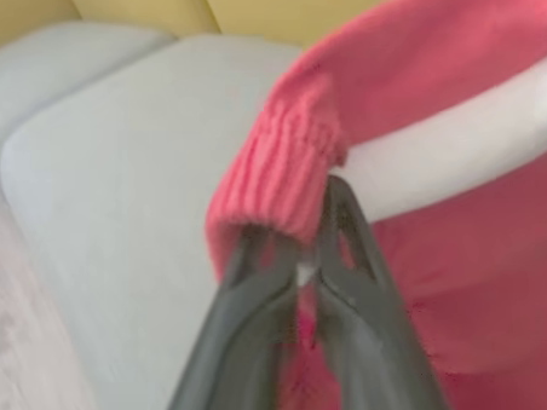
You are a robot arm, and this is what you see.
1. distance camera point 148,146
About 0.85 m from the camera.
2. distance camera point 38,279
About 1.43 m from the camera.
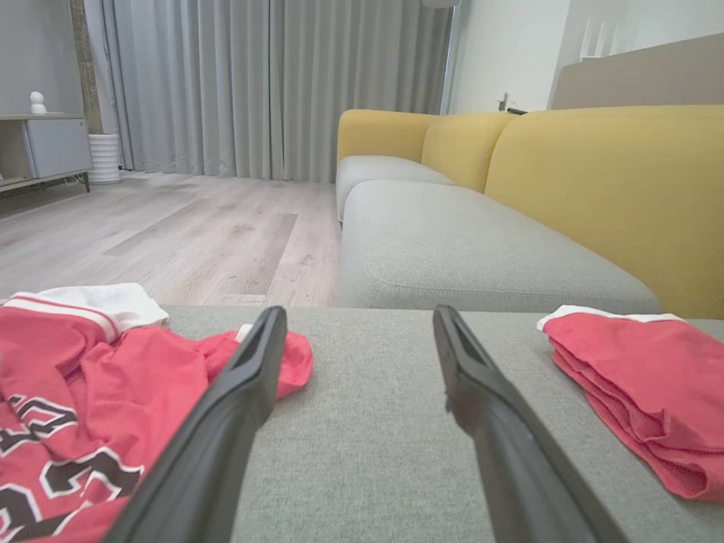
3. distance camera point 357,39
About 3.24 m from the camera.
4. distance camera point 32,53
About 2.33 m from the camera.
